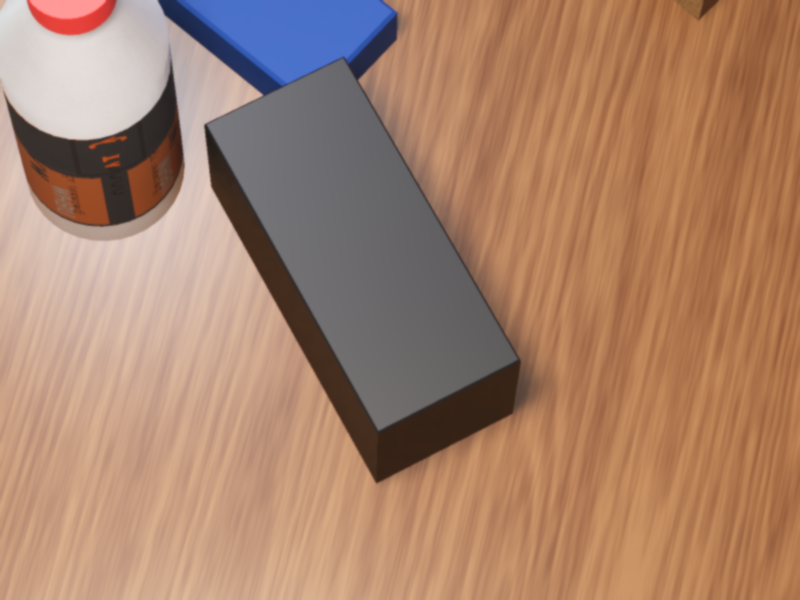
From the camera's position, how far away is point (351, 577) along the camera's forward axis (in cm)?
112.5

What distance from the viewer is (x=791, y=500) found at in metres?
1.137

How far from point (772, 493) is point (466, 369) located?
0.130 m

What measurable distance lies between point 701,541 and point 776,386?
65 millimetres

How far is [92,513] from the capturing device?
3.712 feet

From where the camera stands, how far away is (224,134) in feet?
3.660

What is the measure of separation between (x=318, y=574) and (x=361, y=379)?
82 mm

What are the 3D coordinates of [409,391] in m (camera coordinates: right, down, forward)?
(0.003, 0.031, 1.084)

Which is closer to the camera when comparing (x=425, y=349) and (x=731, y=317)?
(x=425, y=349)

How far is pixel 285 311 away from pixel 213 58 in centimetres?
11.0

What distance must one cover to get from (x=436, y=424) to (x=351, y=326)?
48 mm

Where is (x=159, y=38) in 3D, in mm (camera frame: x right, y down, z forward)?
(-81, -88, 1065)

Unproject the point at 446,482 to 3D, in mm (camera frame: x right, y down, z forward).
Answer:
(17, 66, 1137)

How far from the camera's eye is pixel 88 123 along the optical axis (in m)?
1.063

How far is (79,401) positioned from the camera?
114.5cm

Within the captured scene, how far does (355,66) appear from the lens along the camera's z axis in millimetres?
1174

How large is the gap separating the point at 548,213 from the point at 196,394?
147mm

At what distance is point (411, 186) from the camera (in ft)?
3.641

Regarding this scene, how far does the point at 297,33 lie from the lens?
116.7 cm
